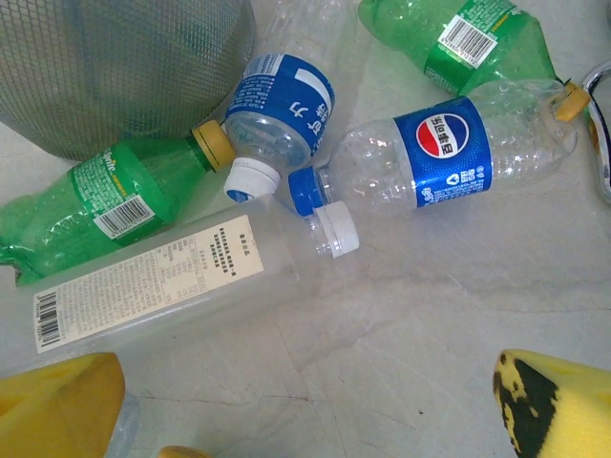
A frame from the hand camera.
What's the hand-relative offset to the bottle at 281,110? No need to be exact. Tell me briefly.
Answer: Move the gripper 1 cm left, 4 cm up and 16 cm forward.
left or right of the gripper, the green-and-white label at 468,43? Tell me briefly.
Answer: Easy: right.
Relative to the gripper, is the white label at 217,257 on the left? Reply YES or NO.
Answer: YES
How far in the gripper's pointing direction does the green-and-white label at 468,43 lie beyond the fingertips? No need to be exact. Tell me briefly.
Answer: 19 cm in the pointing direction.
Tell me how much farther the gripper must advance to line up with the white label at 217,257. No need to be exact. Tell me briefly.
Answer: Roughly 10 cm.
